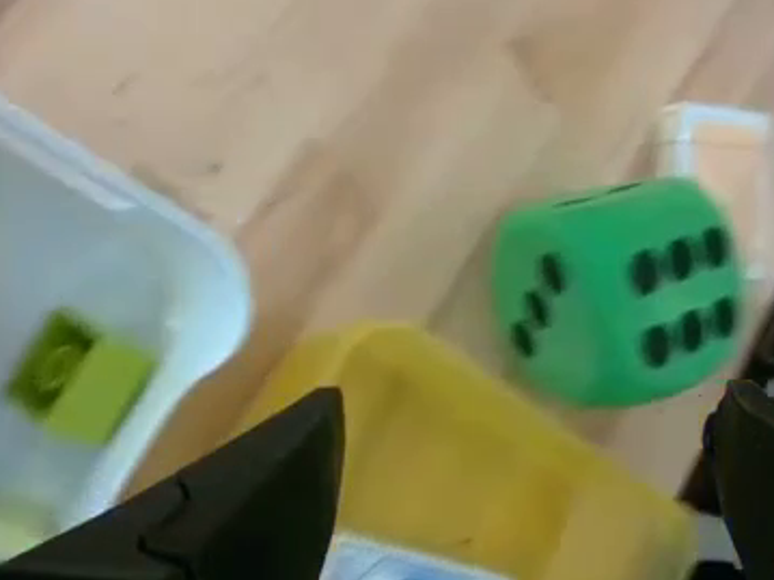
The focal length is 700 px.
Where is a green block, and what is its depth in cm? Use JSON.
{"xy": [617, 283], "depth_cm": 25.2}
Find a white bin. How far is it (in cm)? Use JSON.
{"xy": [52, 238], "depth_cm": 22.7}
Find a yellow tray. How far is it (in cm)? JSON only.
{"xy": [479, 488], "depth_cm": 31.7}
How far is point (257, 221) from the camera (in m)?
0.263
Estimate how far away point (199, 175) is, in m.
0.251
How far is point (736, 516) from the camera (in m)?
0.096
